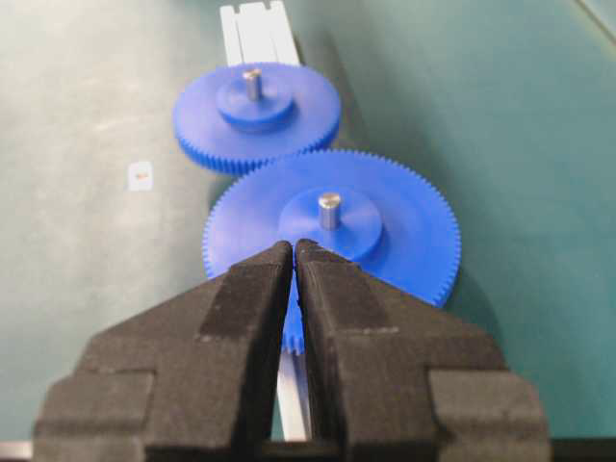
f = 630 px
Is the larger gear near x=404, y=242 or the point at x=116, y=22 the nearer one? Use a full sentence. Looking at the larger gear near x=404, y=242 and the point at x=116, y=22, the camera sits closer to the larger gear near x=404, y=242.
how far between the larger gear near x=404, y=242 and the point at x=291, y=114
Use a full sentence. The 3D distance between the larger gear near x=404, y=242 and the point at x=291, y=114 comes to 138 mm.
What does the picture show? Dark gripper fingers reach toward two blue toothed gears mounted on metal pins, above a greenish surface.
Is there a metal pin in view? Yes, there is.
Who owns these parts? The photo can't tell me that.
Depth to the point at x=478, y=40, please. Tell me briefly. The camera depth at the point at x=478, y=40 is 584 mm.
